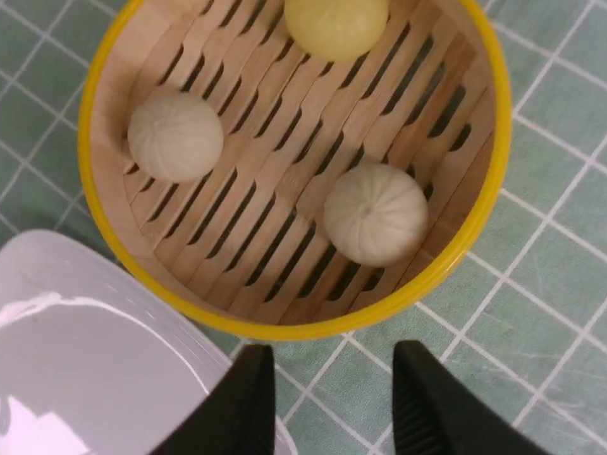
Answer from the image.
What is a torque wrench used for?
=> A torque wrench is used to tighten a bolt or nut to a set torque.
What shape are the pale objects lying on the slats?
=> They are roundish, like small balls or buns.
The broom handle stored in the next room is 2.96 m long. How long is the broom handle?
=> The broom handle is 2.96 m long.
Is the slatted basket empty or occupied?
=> Occupied.
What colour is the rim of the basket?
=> The rim of the basket is yellow.
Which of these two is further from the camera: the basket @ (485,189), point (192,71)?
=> point (192,71)
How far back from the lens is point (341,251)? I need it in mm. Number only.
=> 294
